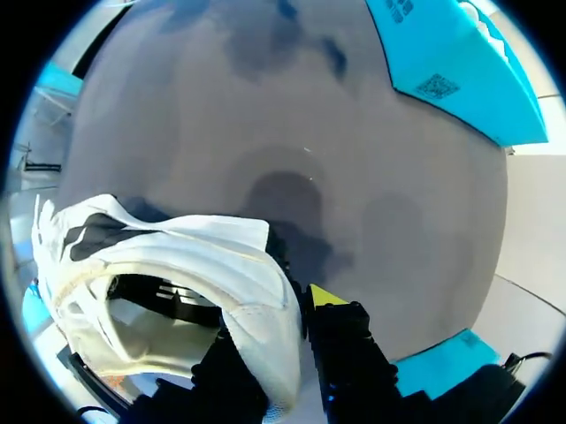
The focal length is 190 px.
the depth at the white heel collar at (x=257, y=292)? Measure in cm.
7.4 cm.
What's the 3D distance the surface at (x=454, y=185) to the white heel collar at (x=257, y=292)? Measure in cm.
26.0 cm.
how far is it the surface at (x=206, y=169) to the surface at (x=179, y=194)
Measure in cm.
4.1 cm.
What distance is the surface at (x=179, y=194) from the camera at? Measure in cm.
16.5 cm.
What's the depth to the surface at (x=413, y=255)? Measure in cm.
18.7 cm.
